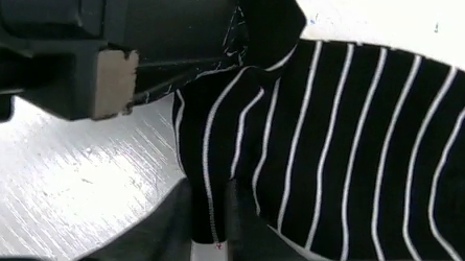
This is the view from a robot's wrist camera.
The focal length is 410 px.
> How far left or right of the fingertips is the fabric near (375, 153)? I need it in m. Leave out the unit. Use signs: + is right.
+0.061
> How far back from the lens is the fabric? I need it in m. Leave out the unit.
0.150
